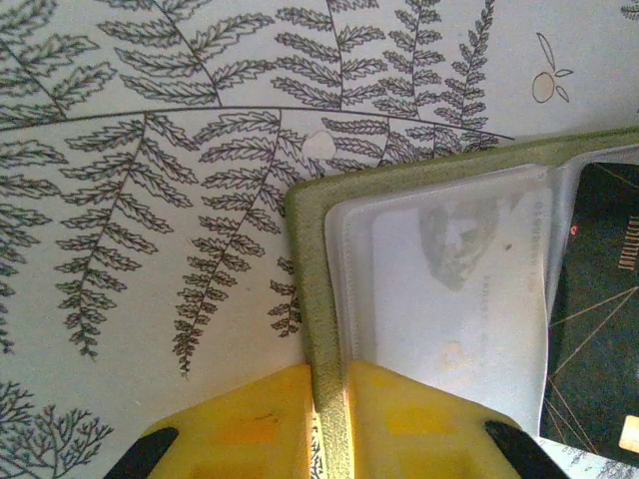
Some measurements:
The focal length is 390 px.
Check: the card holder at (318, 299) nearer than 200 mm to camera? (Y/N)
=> Y
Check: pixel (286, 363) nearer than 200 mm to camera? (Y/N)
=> Y
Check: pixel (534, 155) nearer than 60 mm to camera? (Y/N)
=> N
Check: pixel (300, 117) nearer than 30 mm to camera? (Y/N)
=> N
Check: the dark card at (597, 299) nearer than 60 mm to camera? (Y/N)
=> N
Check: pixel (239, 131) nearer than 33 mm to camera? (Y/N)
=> N
